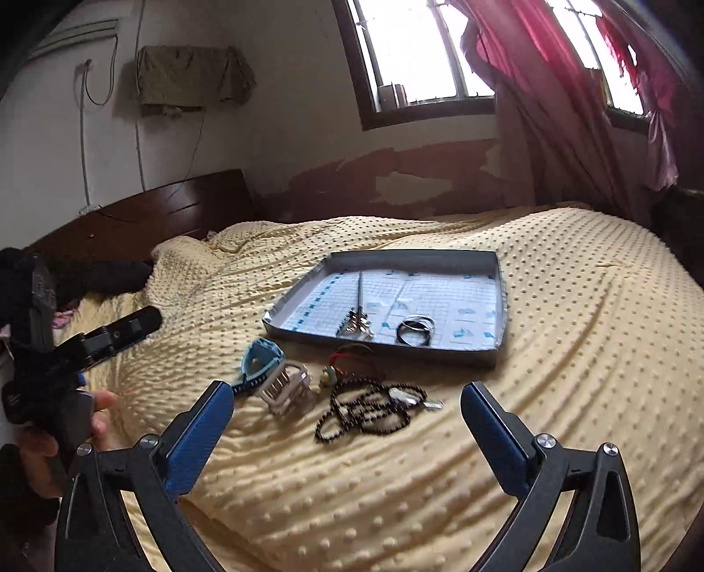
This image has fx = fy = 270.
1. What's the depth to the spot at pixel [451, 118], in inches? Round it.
Around 35 in
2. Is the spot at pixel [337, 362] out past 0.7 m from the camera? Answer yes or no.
No
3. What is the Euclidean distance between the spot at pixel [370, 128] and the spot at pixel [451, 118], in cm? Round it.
Around 39 cm
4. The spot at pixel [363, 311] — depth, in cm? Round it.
Around 42 cm
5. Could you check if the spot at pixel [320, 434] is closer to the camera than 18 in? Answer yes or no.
Yes
